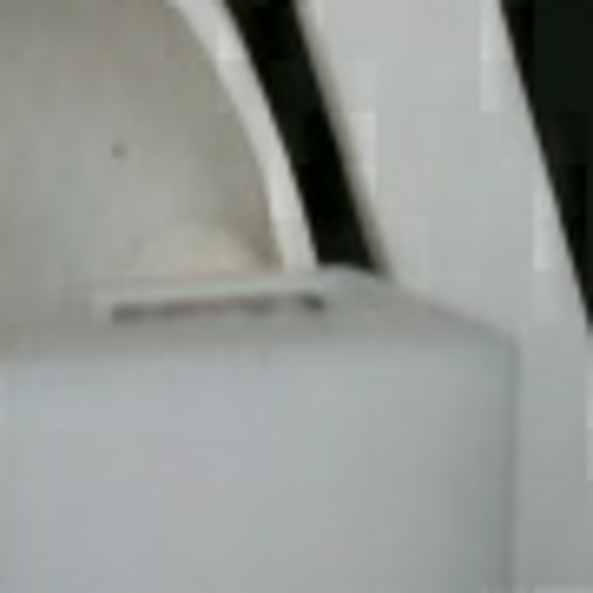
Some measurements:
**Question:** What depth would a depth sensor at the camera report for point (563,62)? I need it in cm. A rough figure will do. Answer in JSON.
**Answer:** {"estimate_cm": 16}

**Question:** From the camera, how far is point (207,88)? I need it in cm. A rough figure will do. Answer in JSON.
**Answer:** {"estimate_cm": 14}

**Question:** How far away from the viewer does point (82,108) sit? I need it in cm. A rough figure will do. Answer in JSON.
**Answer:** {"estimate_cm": 14}

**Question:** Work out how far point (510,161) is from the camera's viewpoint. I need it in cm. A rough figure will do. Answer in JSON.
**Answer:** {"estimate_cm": 13}

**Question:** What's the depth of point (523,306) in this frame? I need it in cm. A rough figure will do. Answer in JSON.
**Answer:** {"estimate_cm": 14}

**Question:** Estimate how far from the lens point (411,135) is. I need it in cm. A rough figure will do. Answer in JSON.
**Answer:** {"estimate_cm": 13}

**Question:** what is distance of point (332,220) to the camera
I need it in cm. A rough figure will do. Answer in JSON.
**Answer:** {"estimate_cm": 16}

